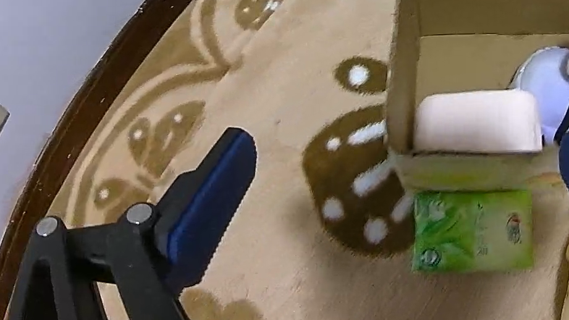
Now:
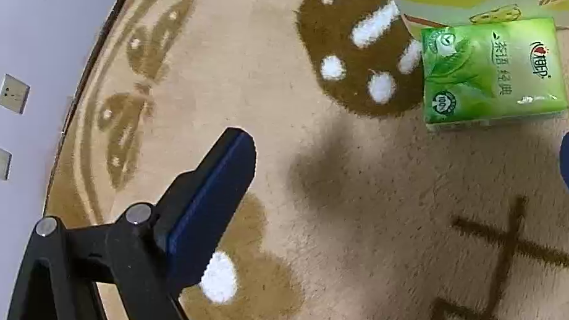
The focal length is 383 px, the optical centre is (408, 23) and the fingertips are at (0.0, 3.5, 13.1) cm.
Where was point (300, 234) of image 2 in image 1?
out of view
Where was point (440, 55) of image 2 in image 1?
[431, 218]
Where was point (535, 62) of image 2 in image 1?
[510, 230]
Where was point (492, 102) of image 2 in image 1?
[470, 260]
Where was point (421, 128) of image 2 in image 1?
[407, 269]
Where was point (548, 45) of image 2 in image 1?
[523, 216]
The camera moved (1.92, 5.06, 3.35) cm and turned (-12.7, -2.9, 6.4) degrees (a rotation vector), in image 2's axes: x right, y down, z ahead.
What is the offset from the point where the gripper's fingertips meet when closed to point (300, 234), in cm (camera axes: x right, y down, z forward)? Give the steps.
In image 1: out of view, so can't triangulate
Depth ~ 19.2 cm
Right of the camera ~ -6.3 cm
Down from the camera ~ 12.3 cm
From the fingertips = (right, down, depth) - fingertips = (-6.3, 12.3, 19.2) - (0.0, 3.5, 13.1) = (-6.3, 8.8, 6.1) cm
Would the fingertips close on that exact spot? no
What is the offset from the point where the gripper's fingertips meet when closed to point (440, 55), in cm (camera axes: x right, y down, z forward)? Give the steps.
In image 1: (431, 218)
Lens distortion: too large to triangulate
Depth ~ 19.8 cm
Right of the camera = (x - centre x) * depth / focal length = (440 - 408) * 19.8 / 383 = 1.7 cm
Down from the camera = (y - centre y) * depth / focal length = (55 - 23) * 19.8 / 383 = 1.7 cm
From the fingertips = (right, down, depth) - fingertips = (1.7, 1.7, 19.8) - (0.0, 3.5, 13.1) = (1.7, -1.8, 6.7) cm
Would the fingertips close on that exact spot? no
